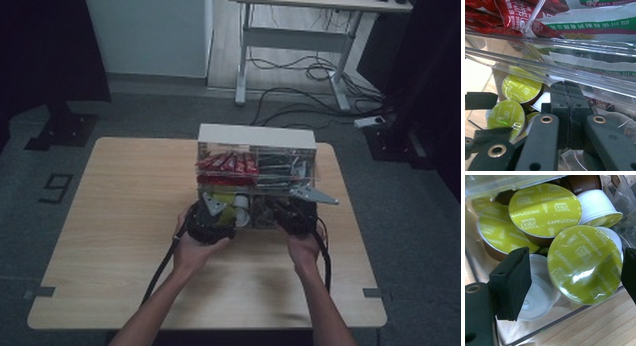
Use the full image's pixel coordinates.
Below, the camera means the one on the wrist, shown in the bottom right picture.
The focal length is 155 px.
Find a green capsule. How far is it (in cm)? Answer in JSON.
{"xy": [583, 263], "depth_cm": 9.9}
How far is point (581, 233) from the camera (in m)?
0.10
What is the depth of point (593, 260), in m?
0.10
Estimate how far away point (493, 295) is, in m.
0.07
